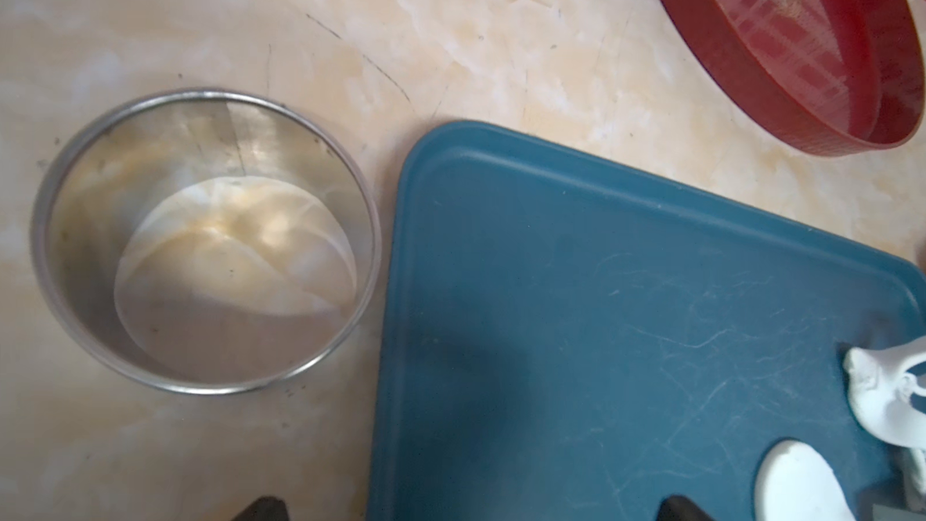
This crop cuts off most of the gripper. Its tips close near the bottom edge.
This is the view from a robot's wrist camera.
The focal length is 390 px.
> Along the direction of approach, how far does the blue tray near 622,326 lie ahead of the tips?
Close to 8.1 cm.
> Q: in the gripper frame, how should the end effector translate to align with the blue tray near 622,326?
The offset is 6.5 cm to the right and 0.4 cm up.
